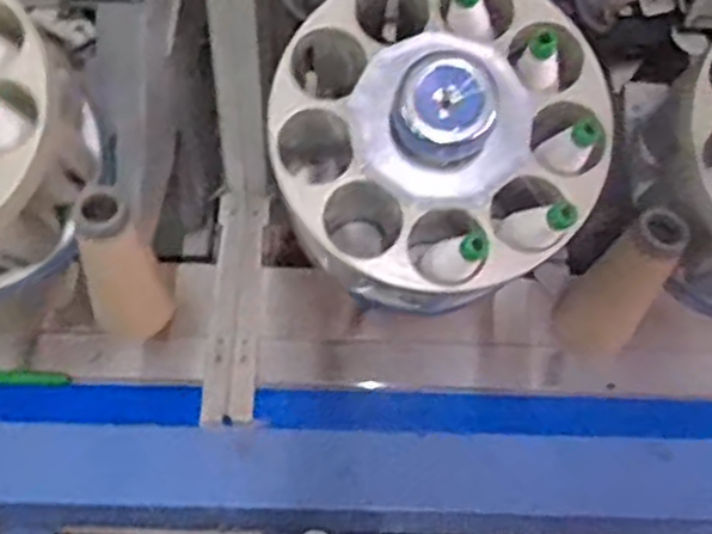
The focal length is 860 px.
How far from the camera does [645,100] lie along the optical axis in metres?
0.823

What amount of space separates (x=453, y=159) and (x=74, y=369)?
0.815 metres

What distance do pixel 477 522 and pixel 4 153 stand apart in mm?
798

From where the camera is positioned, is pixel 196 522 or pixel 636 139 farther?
pixel 196 522

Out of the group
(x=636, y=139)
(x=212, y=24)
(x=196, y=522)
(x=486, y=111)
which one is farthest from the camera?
(x=196, y=522)

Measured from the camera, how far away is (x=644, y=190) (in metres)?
0.814

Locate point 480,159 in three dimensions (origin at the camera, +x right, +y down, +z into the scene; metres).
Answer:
(0.089, -0.077, 0.615)

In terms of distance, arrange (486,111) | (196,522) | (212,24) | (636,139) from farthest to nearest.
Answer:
1. (196,522)
2. (212,24)
3. (636,139)
4. (486,111)

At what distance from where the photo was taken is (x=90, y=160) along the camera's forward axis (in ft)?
2.563

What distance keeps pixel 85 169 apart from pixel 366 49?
11.21 inches

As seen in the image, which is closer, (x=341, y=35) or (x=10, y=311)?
(x=341, y=35)

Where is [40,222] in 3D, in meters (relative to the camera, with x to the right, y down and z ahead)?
(-0.265, -0.037, 0.723)

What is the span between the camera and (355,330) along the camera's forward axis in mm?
1269

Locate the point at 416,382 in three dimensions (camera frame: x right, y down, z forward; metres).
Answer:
(0.089, 0.172, 1.283)

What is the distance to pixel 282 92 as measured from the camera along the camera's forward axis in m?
0.654

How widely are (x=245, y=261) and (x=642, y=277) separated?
2.200ft

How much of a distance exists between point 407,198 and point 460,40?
0.131 metres

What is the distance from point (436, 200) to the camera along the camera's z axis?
2.027 feet

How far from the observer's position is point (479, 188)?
2.014 ft

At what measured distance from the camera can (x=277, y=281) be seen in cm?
125.2

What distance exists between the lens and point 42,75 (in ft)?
2.129

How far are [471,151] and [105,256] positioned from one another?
0.988 ft

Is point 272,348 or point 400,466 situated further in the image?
point 272,348
